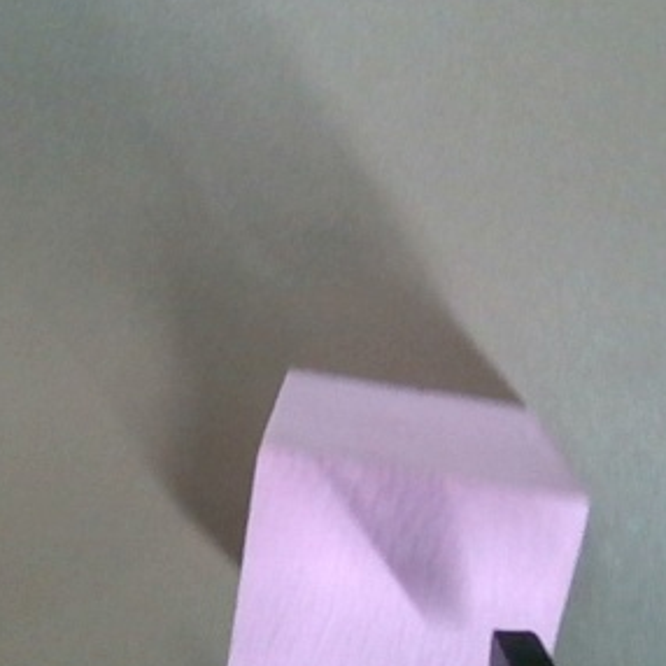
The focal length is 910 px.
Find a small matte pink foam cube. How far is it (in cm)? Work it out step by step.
Location: (417, 515)
Edge pixels: (245, 553), (565, 602)
Span in the image = √((565 - 245)² + (602 - 553)²) = 324 px
Actual span ≈ 5.9 cm
Depth = focal length · actual span / span in the image = 910 · 5.9 / 324 = 16.6 cm
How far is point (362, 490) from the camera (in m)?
0.164
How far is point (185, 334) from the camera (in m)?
0.225
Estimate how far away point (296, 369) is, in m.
0.224
